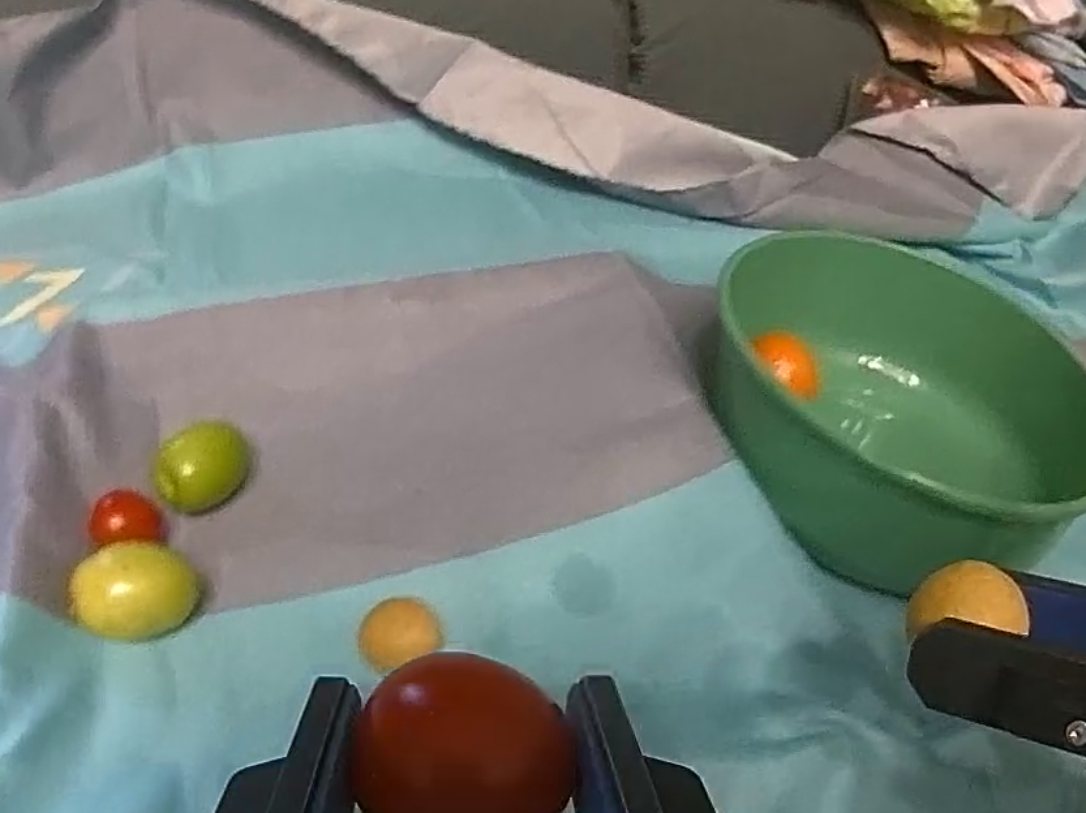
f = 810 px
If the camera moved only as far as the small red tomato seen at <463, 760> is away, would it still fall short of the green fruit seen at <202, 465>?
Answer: yes
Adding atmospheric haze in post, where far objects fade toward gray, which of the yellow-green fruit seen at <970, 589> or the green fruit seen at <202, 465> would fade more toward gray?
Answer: the green fruit
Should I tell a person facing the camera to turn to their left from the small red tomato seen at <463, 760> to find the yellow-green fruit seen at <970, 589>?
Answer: yes
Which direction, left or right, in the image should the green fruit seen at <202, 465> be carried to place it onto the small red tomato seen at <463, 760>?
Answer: right
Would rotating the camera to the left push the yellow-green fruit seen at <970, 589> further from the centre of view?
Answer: yes
